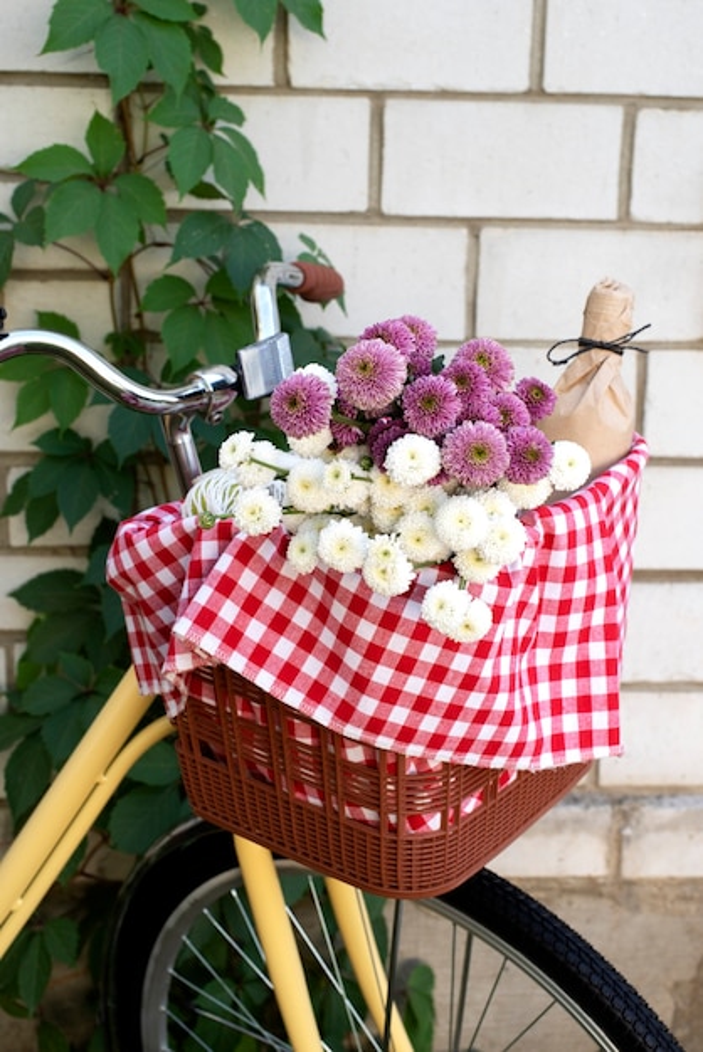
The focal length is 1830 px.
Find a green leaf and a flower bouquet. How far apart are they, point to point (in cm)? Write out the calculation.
Green leaf: pixel (121, 54), depth ≈ 193.8 cm
Flower bouquet: pixel (399, 468), depth ≈ 133.6 cm
Difference across the image ≈ 53.6 cm
Depth difference = 193.8 − 133.6 = 60.2 cm
Distance = √(difference across the image² + depth difference²) = √(53.6² + 60.2²) = 80.6 cm
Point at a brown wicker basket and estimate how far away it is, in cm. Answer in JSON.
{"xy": [352, 795], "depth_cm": 146.9}
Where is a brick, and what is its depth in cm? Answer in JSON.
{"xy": [495, 160], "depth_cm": 212.5}
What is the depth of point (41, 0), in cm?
206.1
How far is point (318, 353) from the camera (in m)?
2.061
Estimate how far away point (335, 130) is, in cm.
211.2
